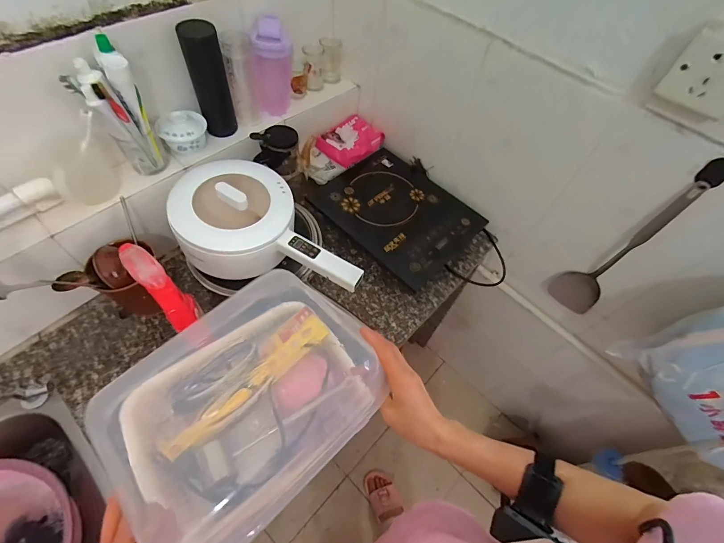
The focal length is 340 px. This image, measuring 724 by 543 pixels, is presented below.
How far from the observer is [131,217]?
67.6 cm

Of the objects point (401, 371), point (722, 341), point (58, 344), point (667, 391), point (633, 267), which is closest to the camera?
point (401, 371)

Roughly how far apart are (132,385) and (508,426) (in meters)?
1.467

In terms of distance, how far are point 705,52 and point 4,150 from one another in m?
0.980

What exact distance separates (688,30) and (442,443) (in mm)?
592

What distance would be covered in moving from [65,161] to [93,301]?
300 mm

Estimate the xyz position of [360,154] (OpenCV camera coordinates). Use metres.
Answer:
(-0.003, -0.304, 0.893)

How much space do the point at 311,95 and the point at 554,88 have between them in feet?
1.889

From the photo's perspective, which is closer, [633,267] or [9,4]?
[9,4]

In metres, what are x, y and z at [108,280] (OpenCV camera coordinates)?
(-0.443, 0.016, 0.602)

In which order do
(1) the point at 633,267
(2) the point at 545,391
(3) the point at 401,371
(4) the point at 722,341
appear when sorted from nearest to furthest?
(3) the point at 401,371, (4) the point at 722,341, (1) the point at 633,267, (2) the point at 545,391

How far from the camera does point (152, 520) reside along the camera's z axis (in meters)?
0.370

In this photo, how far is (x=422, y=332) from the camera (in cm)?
163.0

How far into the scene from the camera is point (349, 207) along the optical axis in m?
0.825

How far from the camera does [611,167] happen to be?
1.965 ft

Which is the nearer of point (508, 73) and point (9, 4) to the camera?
point (9, 4)

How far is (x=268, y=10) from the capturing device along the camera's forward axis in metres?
0.715

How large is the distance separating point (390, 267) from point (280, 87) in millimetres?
480

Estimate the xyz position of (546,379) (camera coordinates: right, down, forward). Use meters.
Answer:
(0.652, 0.383, 1.220)

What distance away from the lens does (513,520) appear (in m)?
0.375

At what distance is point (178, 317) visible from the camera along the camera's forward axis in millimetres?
527

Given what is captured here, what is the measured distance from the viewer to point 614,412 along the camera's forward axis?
107.5 centimetres
